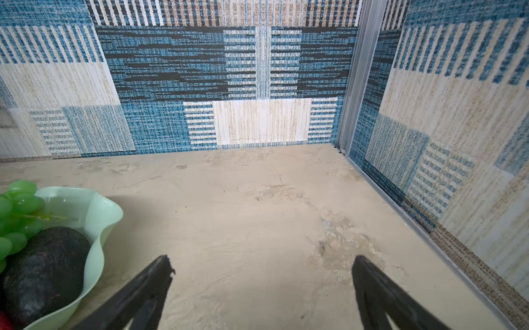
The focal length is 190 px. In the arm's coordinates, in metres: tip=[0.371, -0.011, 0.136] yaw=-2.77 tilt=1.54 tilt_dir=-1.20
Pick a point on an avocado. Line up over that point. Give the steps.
Avocado: at (45, 271)
Spot straight below the gripper: below the image
Error right in the image: about -0.197 m
Error up in the image: about 0.048 m
Image right, in the arm's axes = (cos(yaw), sin(yaw)) = (cos(-2.77), sin(-2.77)) = (-0.932, -0.363)
Image up, in the arm's axes = (-sin(yaw), cos(yaw)) = (0.363, -0.932)
Move = error right * image right + error up * image up = -0.197 * (-0.932, -0.363) + 0.048 * (0.363, -0.932) = (0.201, 0.027) m
Goal = tip + move = (0.371, -0.011) + (0.201, 0.027) = (0.572, 0.016) m
Length of the move = sqrt(0.201^2 + 0.027^2) = 0.203 m
Lined up to begin with (within 0.02 m)? 0.203 >= 0.02, so no
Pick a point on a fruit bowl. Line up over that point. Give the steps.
Fruit bowl: at (92, 214)
Spot straight below the gripper: below the image
Error right in the image: about -0.204 m
Error up in the image: about 0.114 m
Image right, in the arm's axes = (cos(yaw), sin(yaw)) = (cos(-2.77), sin(-2.77)) = (-0.932, -0.363)
Image up, in the arm's axes = (-sin(yaw), cos(yaw)) = (0.363, -0.932)
Move = error right * image right + error up * image up = -0.204 * (-0.932, -0.363) + 0.114 * (0.363, -0.932) = (0.232, -0.032) m
Goal = tip + move = (0.371, -0.011) + (0.232, -0.032) = (0.603, -0.043) m
Length of the move = sqrt(0.232^2 + (-0.032)^2) = 0.234 m
Lined up to begin with (within 0.02 m)? 0.234 >= 0.02, so no
